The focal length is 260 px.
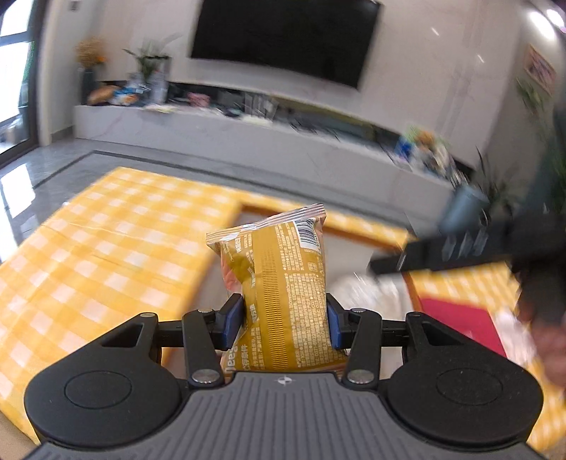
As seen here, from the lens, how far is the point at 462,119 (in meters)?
1.474

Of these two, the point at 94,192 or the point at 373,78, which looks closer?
the point at 94,192

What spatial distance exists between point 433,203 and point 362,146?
639 millimetres

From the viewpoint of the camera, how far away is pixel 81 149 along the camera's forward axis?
1.491 meters

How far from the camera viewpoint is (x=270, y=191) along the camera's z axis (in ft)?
4.873

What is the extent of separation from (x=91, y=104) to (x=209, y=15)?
1157mm

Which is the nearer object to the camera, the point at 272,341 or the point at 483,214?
the point at 272,341

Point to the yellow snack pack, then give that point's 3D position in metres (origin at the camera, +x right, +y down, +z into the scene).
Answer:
(279,283), at (-0.003, 0.024, 0.130)

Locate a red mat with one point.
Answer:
(460,325)

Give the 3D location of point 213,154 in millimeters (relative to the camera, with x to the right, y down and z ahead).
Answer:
(-472, -534, 1655)

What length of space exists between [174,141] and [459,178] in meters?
2.052

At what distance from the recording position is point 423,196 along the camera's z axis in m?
1.627

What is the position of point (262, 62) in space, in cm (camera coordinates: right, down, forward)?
(-14.5, -109.4, 141.7)

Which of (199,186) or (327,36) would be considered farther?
(327,36)

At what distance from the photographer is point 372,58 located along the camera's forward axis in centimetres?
137.8

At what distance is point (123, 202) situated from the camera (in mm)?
440

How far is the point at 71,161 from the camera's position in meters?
1.321

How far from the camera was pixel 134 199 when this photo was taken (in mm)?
454

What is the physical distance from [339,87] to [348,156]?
1.601ft
